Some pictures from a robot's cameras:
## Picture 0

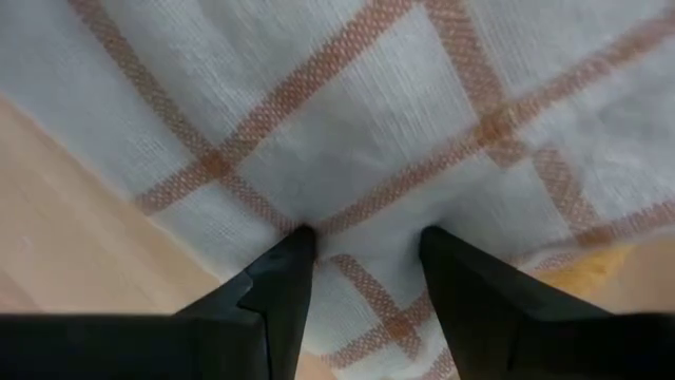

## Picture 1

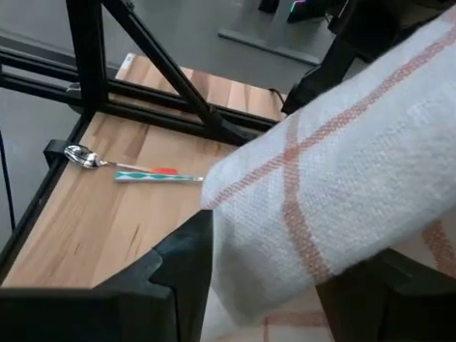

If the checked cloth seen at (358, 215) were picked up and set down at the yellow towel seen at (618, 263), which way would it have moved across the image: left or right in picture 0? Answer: right
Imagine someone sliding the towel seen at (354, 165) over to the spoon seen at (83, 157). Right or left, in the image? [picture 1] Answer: left
